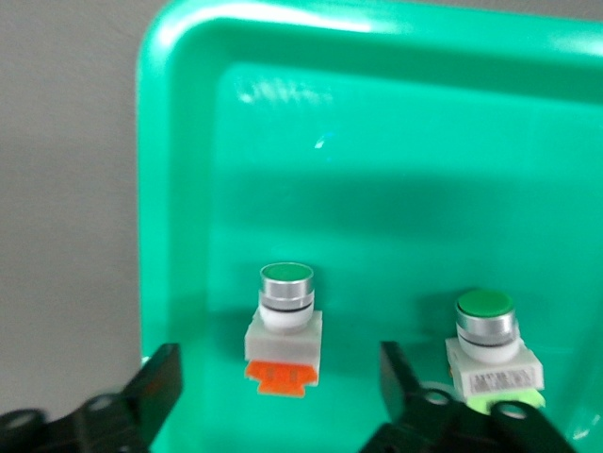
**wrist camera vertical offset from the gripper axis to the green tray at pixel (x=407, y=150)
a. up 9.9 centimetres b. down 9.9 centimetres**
a

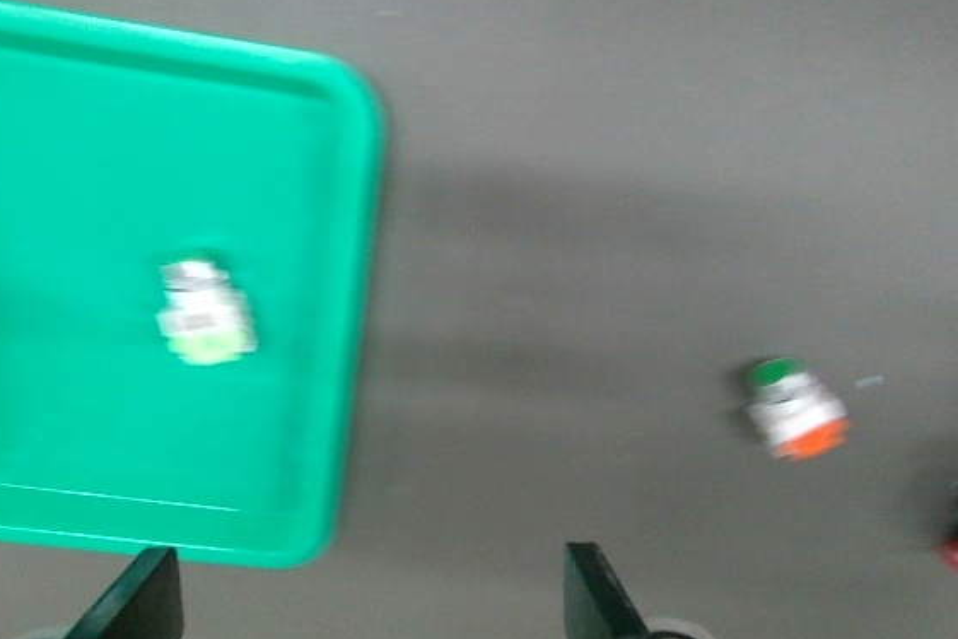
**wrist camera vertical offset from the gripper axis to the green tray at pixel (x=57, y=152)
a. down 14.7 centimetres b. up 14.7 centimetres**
b

